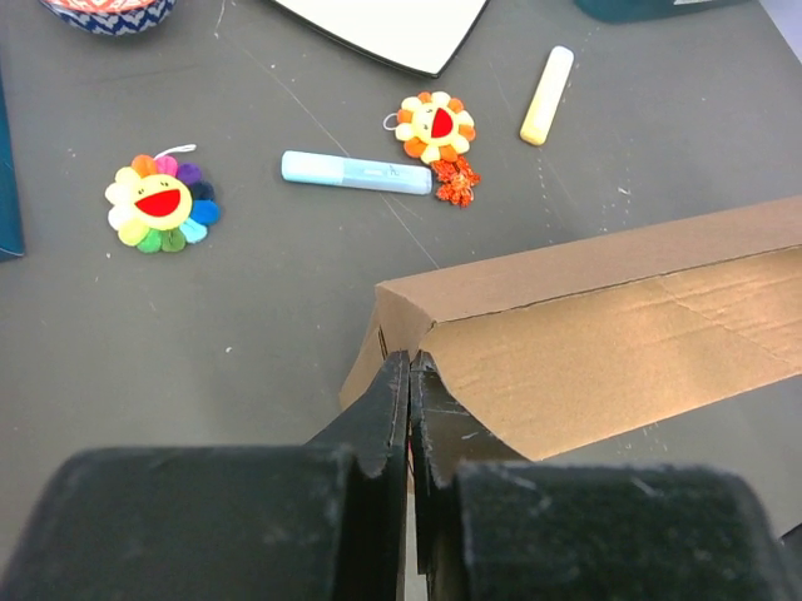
1. Suppose I flip the picture like a mirror. Where does the blue marker seen at (305, 168) land relative to the yellow marker seen at (544, 105): right or left?
Right
2. If my eyes are on the yellow marker seen at (544, 105) and I'm where the camera is, should I glance right or left to spot the blue marker seen at (305, 168)?
Left
3. In a y-up frame laid over the photo, is the y component of the offset vector from the yellow marker seen at (544, 105) toward the plush flower seen at (166, 209) positive or negative?
Negative
4. With the camera held level facing south, which way from centre lies the cardboard seen at (572, 344), west or east?
West
